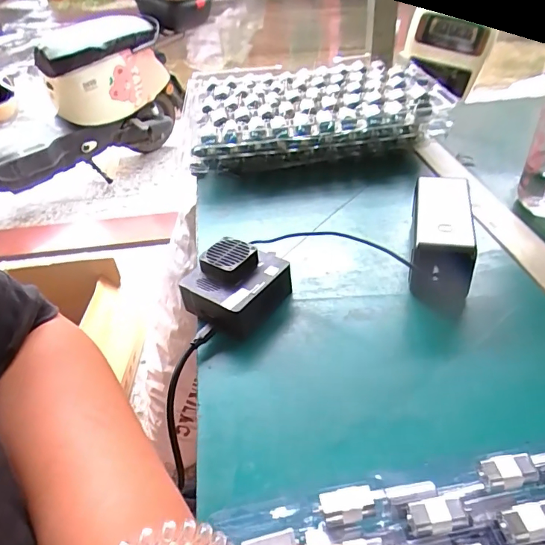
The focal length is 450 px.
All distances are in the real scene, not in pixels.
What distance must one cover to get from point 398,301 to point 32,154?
83.56 inches

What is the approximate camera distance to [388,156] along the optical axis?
0.612m

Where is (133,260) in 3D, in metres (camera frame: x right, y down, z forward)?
(-0.571, -0.051, 1.851)

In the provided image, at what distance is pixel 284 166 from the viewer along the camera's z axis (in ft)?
1.948

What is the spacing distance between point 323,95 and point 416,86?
0.141 metres

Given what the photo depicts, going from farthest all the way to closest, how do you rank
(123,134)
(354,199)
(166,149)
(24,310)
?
(166,149) > (123,134) > (354,199) > (24,310)

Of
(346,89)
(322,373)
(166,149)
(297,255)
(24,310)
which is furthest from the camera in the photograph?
(166,149)

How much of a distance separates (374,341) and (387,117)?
1.140ft

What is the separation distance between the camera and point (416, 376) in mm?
330

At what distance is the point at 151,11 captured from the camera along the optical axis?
2.233 m

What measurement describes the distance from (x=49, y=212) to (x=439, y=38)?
2138 millimetres

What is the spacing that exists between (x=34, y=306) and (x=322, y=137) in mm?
428

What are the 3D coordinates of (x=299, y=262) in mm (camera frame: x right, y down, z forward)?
(26, -10, 446)

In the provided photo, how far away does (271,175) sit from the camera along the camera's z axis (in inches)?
23.59

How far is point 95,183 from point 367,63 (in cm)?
193.8

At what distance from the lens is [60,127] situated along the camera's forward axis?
224.9 cm

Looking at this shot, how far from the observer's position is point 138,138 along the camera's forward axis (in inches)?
94.92

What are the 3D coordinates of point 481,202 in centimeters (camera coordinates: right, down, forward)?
(24.0, -8.0, 51.6)

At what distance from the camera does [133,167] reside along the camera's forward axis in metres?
2.557

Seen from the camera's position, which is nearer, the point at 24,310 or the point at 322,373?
the point at 24,310

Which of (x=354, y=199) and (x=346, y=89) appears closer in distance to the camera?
(x=354, y=199)

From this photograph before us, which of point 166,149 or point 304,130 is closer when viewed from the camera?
point 304,130

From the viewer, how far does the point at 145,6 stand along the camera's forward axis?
2165 millimetres
